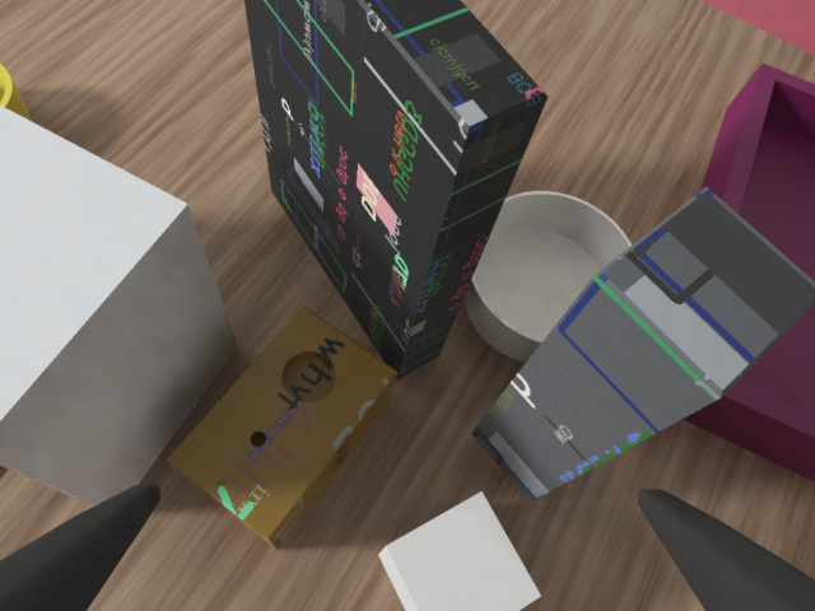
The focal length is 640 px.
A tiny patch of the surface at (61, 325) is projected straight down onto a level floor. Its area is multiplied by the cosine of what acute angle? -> 0°
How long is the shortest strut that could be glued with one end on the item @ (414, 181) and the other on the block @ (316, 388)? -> 0.8 centimetres
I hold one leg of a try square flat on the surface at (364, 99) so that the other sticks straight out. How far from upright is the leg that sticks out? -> 90°
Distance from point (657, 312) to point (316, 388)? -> 11.8 centimetres
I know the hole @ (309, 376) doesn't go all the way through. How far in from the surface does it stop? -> 0.6 centimetres
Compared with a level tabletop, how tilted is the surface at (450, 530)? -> 0°
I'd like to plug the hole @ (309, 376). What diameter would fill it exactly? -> 1.7 centimetres
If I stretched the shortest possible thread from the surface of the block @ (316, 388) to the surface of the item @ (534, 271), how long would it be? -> 4.1 centimetres
